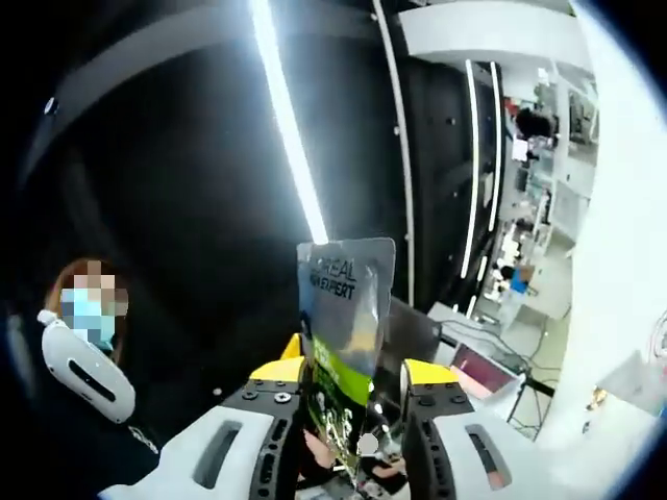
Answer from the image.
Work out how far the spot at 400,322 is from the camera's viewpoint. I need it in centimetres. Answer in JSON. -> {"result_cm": 61.6}
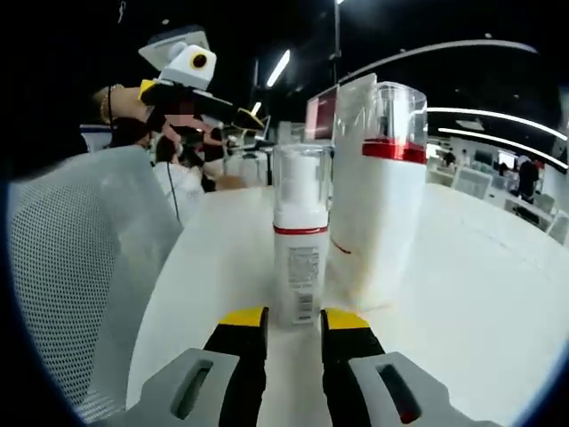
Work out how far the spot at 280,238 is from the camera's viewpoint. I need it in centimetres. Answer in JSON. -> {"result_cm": 8.8}
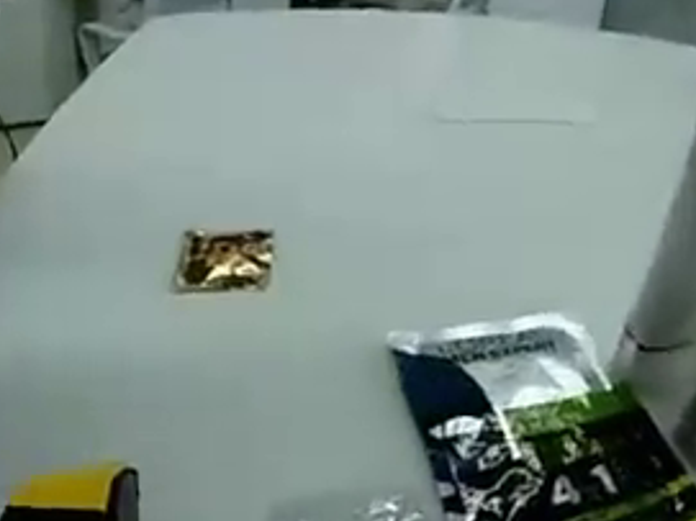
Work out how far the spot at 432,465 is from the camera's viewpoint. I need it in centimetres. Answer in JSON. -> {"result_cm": 22.8}
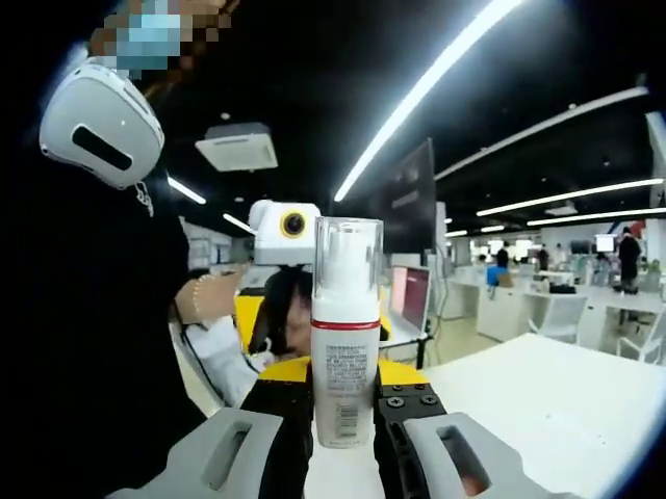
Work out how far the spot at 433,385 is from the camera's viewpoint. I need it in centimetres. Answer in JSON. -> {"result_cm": 59.1}
